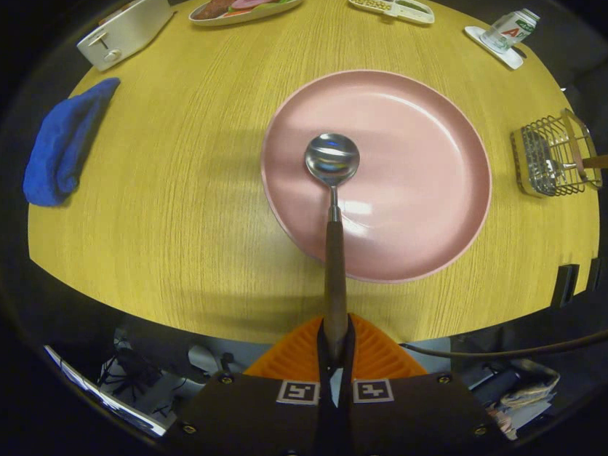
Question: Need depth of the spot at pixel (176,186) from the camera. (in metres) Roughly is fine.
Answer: Roughly 0.20 m

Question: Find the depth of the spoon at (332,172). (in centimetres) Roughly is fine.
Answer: Roughly 18 cm

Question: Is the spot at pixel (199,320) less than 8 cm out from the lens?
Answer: No

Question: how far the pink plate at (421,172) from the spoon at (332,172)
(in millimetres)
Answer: Roughly 88 mm

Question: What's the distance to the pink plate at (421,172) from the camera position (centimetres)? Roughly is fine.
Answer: Roughly 19 cm

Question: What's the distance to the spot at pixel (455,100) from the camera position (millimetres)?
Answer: Roughly 206 mm

